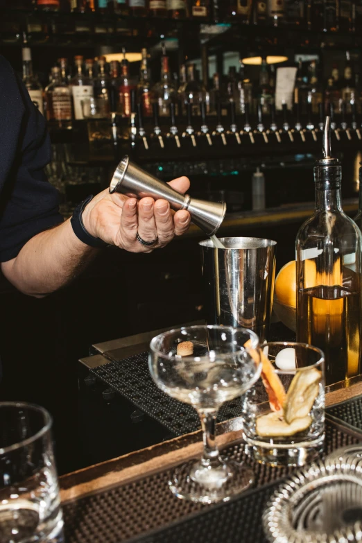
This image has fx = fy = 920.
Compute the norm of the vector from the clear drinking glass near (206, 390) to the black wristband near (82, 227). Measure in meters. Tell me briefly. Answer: Around 0.42m.
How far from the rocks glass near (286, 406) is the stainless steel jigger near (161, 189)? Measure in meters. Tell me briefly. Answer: Looks like 0.27m.
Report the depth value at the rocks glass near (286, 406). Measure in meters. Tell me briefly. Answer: Roughly 0.73m from the viewpoint.
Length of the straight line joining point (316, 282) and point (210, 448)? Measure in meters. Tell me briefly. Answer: approx 0.24m
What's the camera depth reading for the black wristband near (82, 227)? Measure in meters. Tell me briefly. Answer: About 1.06m.
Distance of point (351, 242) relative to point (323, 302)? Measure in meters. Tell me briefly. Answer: Around 0.06m.
